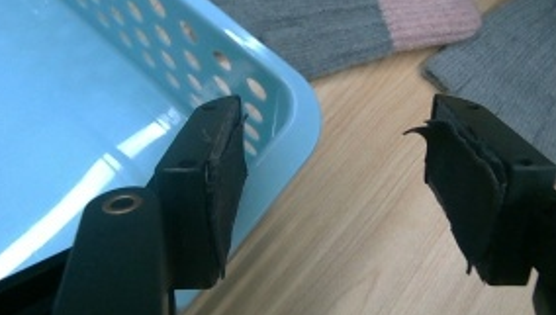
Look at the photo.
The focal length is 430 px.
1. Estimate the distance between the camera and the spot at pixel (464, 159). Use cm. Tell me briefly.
Looks like 8.5 cm.
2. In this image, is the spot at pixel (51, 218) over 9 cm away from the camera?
Yes.
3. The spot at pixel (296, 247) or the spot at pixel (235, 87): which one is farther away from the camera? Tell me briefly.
That would be the spot at pixel (296, 247).
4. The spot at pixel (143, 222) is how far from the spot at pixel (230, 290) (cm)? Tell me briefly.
About 11.8 cm.
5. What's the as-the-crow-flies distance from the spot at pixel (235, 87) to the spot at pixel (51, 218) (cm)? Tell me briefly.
It comes to 10.2 cm.
